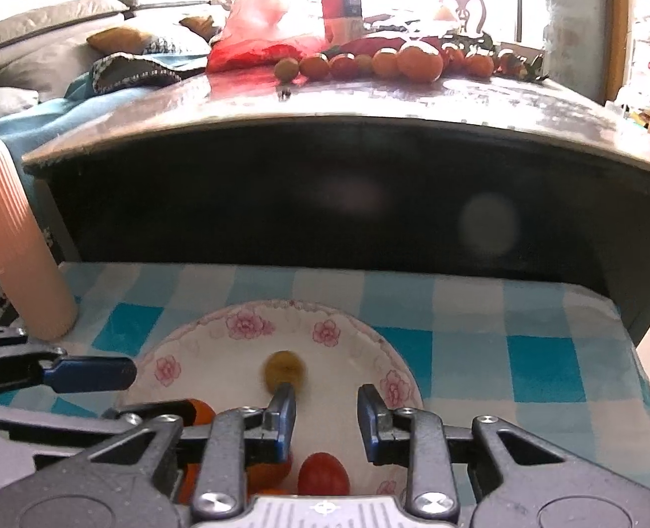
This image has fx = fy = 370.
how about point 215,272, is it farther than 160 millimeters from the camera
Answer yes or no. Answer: Yes.
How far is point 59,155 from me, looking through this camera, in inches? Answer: 10.7 inches.
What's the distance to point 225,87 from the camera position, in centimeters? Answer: 39.4 centimeters.
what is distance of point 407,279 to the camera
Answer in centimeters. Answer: 29.3 centimeters.
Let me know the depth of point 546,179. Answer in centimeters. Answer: 21.9 centimeters.
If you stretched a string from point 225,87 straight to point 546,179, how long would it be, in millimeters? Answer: 353 millimeters.
